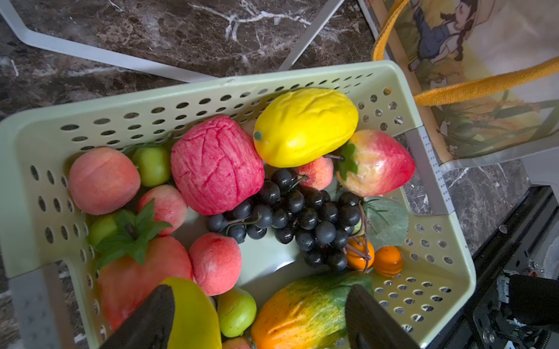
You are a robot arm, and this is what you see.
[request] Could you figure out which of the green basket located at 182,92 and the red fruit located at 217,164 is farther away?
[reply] The red fruit.
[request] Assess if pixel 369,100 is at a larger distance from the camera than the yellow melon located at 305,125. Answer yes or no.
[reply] Yes.
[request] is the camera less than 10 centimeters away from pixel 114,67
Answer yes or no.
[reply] No.
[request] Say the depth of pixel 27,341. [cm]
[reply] 8.4 centimeters.
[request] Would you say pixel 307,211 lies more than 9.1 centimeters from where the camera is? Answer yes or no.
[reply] Yes.
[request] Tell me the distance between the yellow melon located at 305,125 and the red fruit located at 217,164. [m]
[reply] 0.062 meters.
